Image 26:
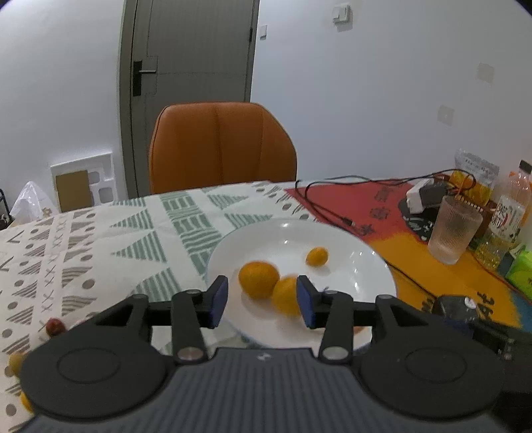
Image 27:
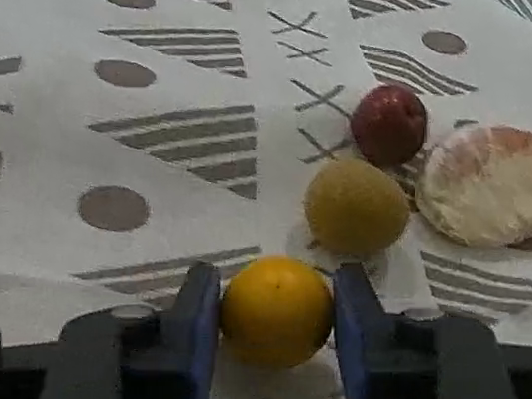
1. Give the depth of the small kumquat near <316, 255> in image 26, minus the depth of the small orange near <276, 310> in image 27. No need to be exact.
16 cm
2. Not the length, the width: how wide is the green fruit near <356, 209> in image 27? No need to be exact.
about 3 cm
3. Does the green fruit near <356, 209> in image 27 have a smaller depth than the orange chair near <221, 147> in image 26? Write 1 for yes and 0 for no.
1
